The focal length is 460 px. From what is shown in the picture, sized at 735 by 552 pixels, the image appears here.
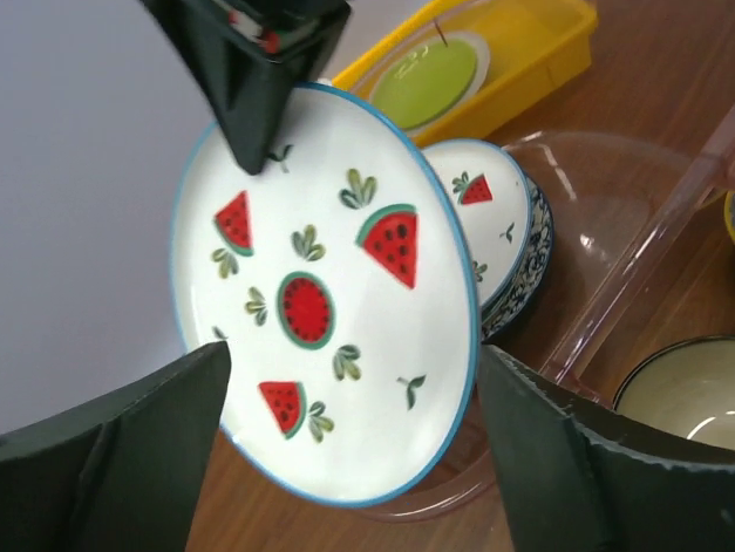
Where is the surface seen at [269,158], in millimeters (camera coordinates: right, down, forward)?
(-49, -58, 227)

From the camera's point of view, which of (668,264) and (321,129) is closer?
(321,129)

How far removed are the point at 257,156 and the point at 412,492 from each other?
18.7cm

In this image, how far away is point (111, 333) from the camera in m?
0.652

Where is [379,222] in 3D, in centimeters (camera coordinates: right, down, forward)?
(0.5, -2.3, 19.9)

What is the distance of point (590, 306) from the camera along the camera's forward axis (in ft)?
0.743

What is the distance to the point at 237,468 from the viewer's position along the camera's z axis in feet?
1.724

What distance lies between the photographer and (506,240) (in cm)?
37.6

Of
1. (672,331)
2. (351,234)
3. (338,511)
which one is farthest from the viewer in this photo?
(338,511)

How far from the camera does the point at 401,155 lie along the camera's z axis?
181mm

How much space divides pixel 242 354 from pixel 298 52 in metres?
0.170

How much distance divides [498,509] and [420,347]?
0.229 m

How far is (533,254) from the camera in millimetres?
377

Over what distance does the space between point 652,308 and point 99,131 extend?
2.050 ft

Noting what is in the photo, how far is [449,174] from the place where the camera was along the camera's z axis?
17.53 inches

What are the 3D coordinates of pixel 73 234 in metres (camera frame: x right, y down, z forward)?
(-0.373, -0.052, 0.582)

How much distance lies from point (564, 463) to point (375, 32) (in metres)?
0.784

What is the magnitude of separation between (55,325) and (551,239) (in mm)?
617

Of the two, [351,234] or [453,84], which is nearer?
[351,234]

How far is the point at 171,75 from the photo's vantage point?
0.587m

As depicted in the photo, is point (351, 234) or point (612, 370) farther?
point (612, 370)

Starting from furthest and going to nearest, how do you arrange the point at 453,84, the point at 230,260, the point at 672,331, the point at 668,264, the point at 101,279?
the point at 101,279
the point at 453,84
the point at 668,264
the point at 672,331
the point at 230,260

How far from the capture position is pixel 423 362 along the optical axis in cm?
20.0
